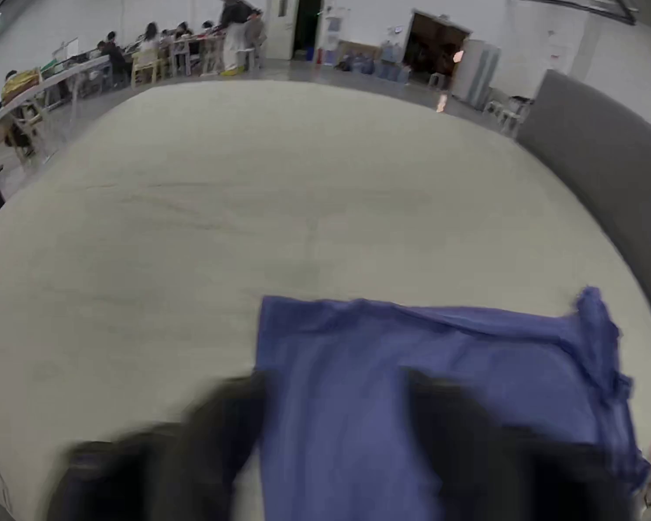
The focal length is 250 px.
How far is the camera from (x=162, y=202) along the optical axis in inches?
12.60

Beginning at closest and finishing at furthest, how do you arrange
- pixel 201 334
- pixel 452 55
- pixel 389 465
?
pixel 389 465, pixel 201 334, pixel 452 55

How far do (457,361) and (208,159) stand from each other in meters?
0.50

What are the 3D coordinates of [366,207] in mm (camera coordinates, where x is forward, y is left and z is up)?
(363, -61, 79)

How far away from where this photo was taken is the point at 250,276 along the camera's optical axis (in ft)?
0.85

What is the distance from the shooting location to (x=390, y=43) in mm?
4345

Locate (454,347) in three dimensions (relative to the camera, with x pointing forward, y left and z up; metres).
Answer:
(0.226, -0.133, -0.090)

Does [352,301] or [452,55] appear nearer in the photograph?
[352,301]

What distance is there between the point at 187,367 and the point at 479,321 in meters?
0.30

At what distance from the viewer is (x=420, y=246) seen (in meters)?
0.32

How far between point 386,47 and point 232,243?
668.5 centimetres

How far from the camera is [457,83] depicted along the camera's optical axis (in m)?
4.87

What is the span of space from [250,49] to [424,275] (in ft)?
16.09

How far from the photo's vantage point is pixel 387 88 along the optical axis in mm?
4035

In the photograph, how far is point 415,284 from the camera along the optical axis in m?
0.28

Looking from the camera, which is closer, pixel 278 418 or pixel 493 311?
pixel 278 418

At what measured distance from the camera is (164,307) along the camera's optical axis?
0.722ft

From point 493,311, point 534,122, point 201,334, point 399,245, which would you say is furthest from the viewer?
point 534,122

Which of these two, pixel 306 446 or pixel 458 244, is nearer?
pixel 306 446

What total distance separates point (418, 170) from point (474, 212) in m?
0.15

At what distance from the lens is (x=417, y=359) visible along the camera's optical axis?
0.708 ft

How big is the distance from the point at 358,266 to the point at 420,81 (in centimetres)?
786.7

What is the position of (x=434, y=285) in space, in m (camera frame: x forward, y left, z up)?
(0.284, -0.133, -0.030)
